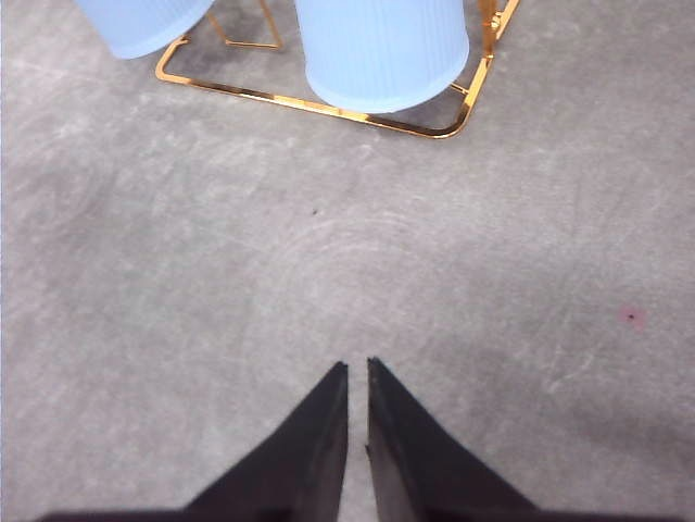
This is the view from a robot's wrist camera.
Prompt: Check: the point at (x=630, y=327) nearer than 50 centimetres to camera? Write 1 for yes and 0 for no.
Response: 1

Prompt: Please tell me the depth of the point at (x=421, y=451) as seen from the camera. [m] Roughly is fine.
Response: 0.08 metres

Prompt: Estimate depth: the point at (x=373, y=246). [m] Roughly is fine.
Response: 0.25 metres

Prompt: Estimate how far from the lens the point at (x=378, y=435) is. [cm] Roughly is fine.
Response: 10 centimetres

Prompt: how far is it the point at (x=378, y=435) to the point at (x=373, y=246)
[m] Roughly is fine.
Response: 0.16 metres

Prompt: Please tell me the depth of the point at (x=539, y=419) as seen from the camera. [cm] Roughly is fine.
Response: 20 centimetres

